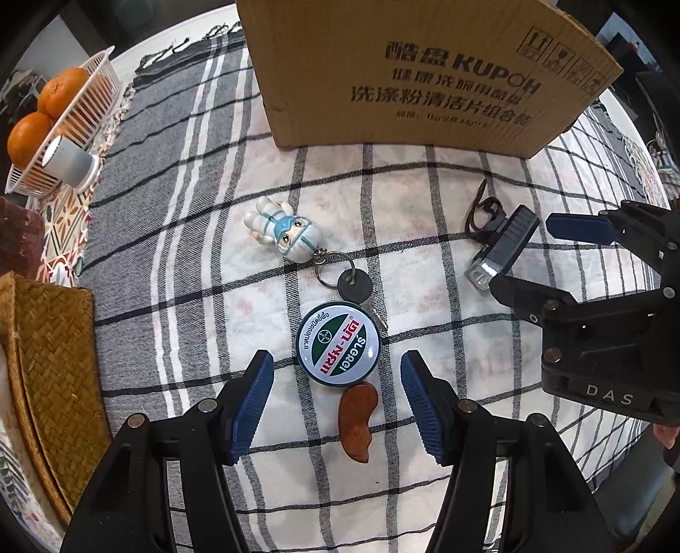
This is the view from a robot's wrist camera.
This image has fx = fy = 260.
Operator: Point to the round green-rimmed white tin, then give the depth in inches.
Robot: [338, 340], 5.6 in
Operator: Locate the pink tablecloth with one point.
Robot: I'd need a view that shows the pink tablecloth, and this one doesn't.
